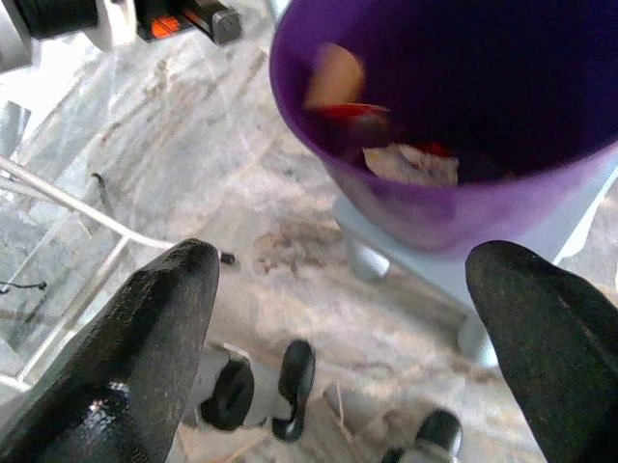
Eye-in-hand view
How far is point <467, 371> from where the picture was taken? Reply in plain English. Answer: Roughly 26.7 inches from the viewpoint.
What's the distance to point <144, 70> from the camera position? Reply in plain English. Answer: Its depth is about 50.9 inches.
is the camera less than 10 inches away from point <266, 320> Answer: No
